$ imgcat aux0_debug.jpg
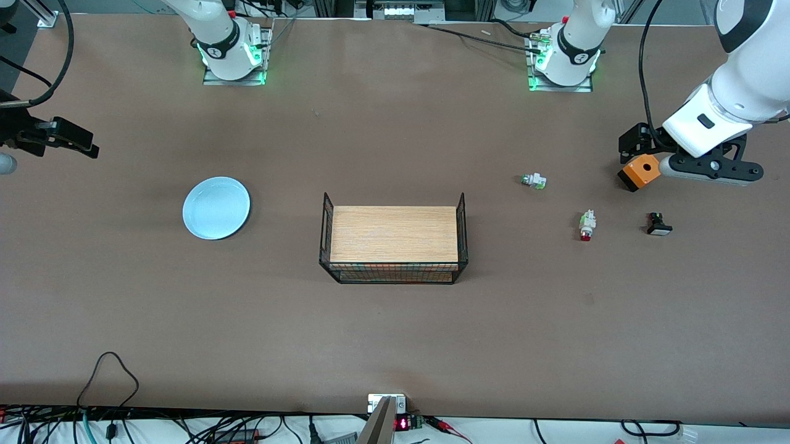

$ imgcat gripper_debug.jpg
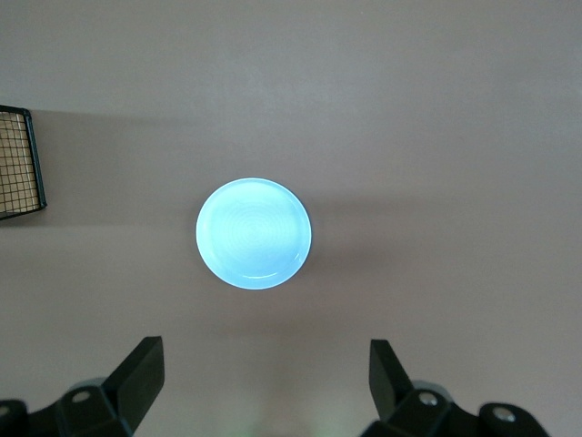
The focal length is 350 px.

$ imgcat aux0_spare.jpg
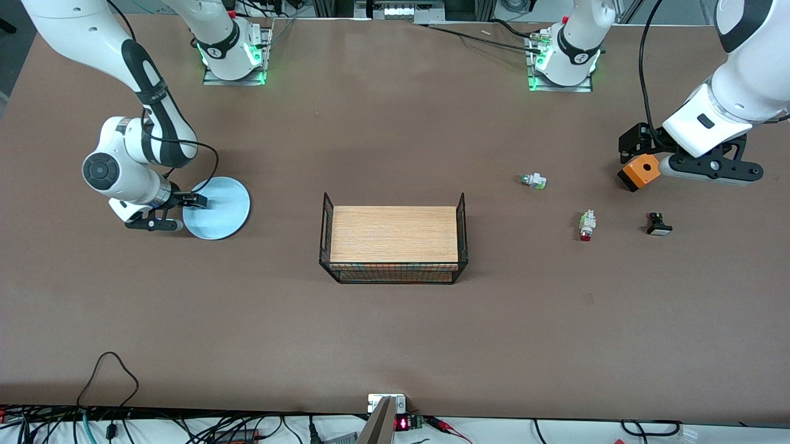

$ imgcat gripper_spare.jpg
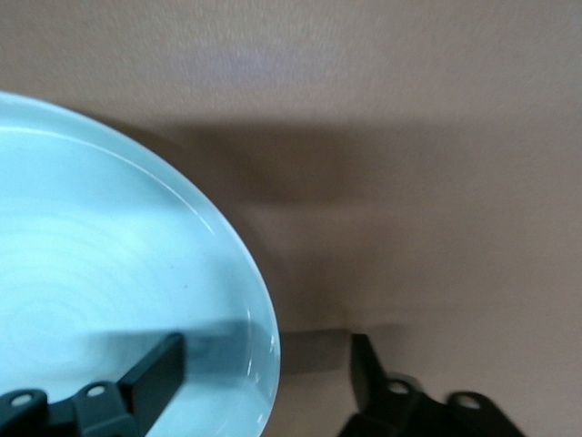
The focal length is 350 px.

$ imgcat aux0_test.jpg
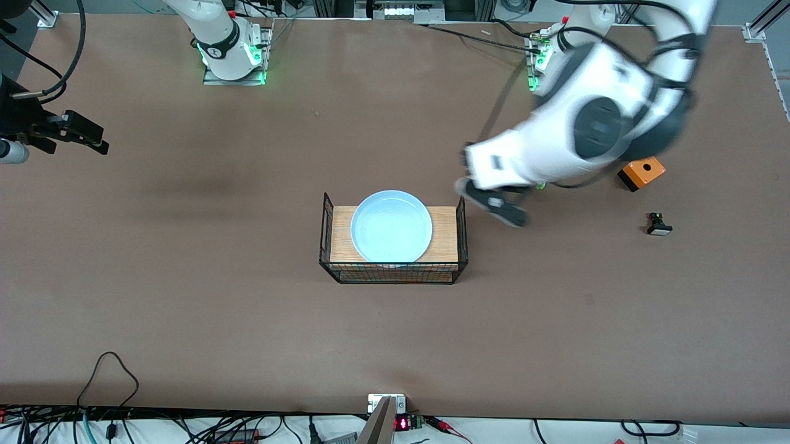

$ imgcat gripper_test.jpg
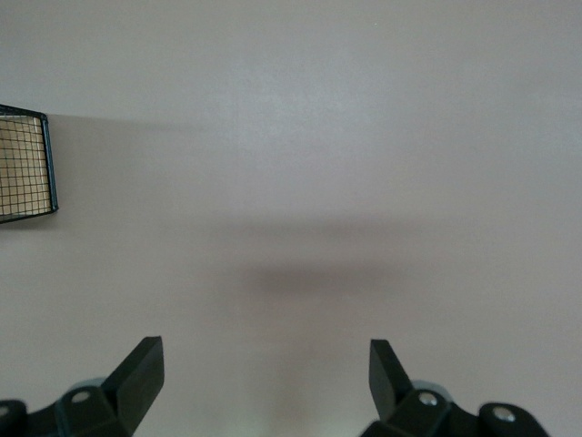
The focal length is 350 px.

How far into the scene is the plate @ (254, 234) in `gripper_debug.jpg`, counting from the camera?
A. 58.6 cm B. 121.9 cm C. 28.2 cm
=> A
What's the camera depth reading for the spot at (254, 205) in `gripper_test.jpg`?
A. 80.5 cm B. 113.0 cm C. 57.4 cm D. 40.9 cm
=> C
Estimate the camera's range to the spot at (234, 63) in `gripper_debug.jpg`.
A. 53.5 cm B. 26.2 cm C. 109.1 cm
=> A
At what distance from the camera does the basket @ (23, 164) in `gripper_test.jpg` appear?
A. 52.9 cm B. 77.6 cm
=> A
